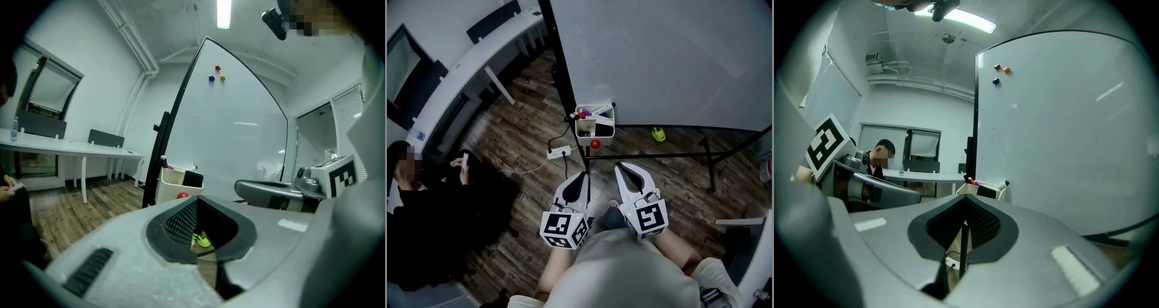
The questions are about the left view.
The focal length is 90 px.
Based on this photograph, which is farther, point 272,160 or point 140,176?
point 140,176

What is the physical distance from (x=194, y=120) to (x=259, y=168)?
531 mm

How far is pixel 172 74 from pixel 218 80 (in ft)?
7.54

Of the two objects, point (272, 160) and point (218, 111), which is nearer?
point (218, 111)

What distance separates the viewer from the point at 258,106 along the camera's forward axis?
479 mm

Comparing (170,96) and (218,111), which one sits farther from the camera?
(170,96)

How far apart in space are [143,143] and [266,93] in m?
2.21

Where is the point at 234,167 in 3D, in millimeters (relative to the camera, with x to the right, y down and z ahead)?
(194, 73, 416)

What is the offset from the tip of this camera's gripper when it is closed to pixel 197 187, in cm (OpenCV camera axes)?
(0.1, 4.2, 12.4)

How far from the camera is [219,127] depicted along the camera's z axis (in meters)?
0.36

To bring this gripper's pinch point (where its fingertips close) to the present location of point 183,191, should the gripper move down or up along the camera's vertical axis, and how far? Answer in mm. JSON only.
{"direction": "down", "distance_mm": 45}

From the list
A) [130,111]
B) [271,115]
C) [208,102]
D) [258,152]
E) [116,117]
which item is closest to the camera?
[208,102]

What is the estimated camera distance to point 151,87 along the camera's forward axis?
188.1 centimetres

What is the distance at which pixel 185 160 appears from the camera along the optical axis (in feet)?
1.05

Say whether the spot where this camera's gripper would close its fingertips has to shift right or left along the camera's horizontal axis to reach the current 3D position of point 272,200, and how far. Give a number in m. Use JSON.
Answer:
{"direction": "right", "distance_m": 0.094}

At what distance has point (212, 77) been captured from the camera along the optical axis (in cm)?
32.5

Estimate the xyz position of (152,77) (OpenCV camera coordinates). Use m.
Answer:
(-1.097, -1.988, 1.883)

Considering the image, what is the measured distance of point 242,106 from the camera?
0.41 m

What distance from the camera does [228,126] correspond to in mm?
382

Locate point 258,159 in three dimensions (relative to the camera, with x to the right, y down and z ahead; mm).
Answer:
(411, 46, 506)

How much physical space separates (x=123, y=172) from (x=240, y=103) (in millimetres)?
2652

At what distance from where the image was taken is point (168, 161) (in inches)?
11.83

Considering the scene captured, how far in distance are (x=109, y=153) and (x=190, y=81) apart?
1474 millimetres

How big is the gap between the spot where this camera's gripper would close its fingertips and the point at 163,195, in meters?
0.14

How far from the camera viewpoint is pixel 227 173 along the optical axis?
400 mm

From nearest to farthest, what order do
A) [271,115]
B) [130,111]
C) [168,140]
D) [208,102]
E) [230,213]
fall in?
[230,213], [168,140], [208,102], [271,115], [130,111]

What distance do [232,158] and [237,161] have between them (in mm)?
40
